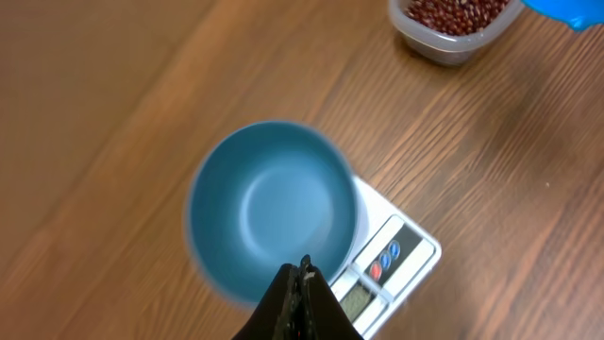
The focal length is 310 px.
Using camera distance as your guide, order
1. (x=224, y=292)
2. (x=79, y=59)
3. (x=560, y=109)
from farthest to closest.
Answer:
(x=79, y=59)
(x=560, y=109)
(x=224, y=292)

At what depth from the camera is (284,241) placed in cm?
33.3

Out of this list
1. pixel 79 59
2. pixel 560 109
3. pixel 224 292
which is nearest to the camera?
pixel 224 292

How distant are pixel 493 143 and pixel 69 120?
55.7 cm

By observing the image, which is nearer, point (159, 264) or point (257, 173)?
point (257, 173)

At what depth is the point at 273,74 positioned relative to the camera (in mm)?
426

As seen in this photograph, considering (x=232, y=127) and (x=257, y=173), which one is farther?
(x=232, y=127)

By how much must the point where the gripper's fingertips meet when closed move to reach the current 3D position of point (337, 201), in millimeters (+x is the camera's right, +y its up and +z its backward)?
(37, 1, -227)

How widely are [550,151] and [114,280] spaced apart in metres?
0.563

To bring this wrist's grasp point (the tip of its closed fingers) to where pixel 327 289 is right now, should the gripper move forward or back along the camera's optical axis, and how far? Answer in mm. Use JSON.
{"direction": "back", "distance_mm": 20}

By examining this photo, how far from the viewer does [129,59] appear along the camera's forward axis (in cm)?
45.4

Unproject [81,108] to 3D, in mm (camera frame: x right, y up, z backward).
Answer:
(-323, 91, -443)

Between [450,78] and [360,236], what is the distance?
209 millimetres

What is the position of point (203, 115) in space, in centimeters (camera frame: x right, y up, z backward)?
(-14.6, 8.0, -44.8)

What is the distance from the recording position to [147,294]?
16.24 inches

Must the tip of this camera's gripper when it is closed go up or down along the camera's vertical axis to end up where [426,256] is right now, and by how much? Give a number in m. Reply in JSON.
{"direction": "down", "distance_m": 0.052}

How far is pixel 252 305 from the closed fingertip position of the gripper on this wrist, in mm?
193

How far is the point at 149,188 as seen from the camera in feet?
1.474

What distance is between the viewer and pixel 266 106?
0.418m

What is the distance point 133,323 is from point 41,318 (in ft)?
0.573

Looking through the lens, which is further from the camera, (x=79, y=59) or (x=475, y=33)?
(x=79, y=59)

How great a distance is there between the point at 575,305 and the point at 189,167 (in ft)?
1.499

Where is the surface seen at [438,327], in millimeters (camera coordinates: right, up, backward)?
(135, -157, -304)

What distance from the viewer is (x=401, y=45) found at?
378 millimetres

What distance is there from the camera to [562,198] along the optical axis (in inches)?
11.62

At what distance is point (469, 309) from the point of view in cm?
29.9

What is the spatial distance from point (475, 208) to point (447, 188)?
33 mm
